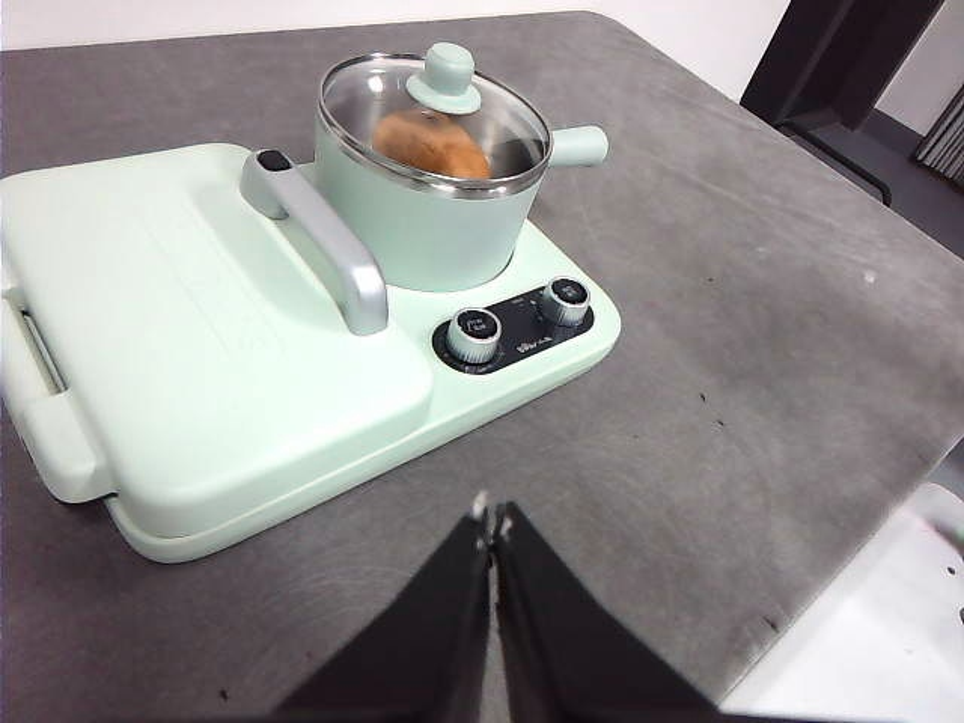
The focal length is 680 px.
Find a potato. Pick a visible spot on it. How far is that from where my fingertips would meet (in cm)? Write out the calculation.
Where the fingertips would meet: at (498, 526), depth: about 12.3 cm
Potato: at (433, 143), depth: about 44.9 cm
Ahead = object depth - fingertip depth = 44.9 - 12.3 = 32.6 cm
Right of the fingertips: about -4.0 cm
Down from the fingertips: about -17.3 cm
Total distance = sqrt(ahead^2 + right^2 + down^2) = sqrt(32.6^2 + (-4.0)^2 + (-17.3)^2) = 37.1 cm
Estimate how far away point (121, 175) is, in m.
0.425
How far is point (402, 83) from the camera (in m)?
0.491
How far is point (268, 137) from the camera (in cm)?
63.9
